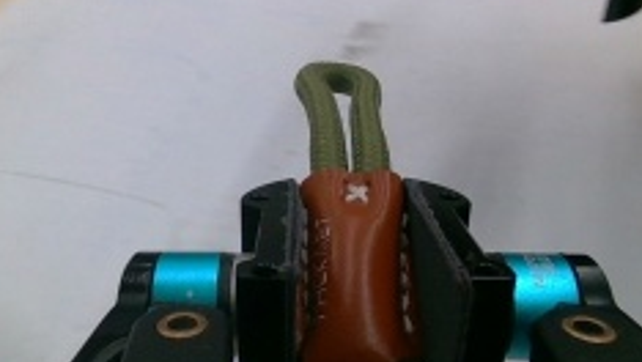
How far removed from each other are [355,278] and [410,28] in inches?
14.85

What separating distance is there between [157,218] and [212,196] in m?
0.03

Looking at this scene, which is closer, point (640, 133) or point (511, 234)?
point (511, 234)

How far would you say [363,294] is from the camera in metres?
0.09

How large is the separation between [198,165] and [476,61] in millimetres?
203

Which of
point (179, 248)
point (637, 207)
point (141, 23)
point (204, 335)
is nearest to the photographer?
point (204, 335)

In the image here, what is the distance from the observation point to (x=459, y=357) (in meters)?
0.08

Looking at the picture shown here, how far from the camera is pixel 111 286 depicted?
0.926 feet

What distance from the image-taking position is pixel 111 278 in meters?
0.28

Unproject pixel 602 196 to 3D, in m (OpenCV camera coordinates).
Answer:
(0.150, 0.008, 0.325)

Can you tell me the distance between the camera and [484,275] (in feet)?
0.26

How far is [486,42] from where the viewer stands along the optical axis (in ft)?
1.41

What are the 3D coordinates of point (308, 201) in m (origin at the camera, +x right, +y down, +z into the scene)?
(-0.002, 0.004, 0.108)

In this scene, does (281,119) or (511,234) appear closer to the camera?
(511,234)

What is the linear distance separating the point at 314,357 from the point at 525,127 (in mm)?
311

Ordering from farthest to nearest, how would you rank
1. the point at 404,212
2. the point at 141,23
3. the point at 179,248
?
the point at 141,23 > the point at 179,248 > the point at 404,212

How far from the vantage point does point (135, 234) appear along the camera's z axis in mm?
305

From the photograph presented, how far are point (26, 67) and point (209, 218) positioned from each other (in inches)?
8.04

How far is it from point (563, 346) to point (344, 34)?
1.278 feet

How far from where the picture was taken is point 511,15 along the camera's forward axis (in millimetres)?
456

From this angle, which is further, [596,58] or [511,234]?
[596,58]

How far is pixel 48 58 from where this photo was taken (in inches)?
16.45

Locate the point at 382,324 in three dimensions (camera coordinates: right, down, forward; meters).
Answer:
(0.009, 0.021, 0.088)
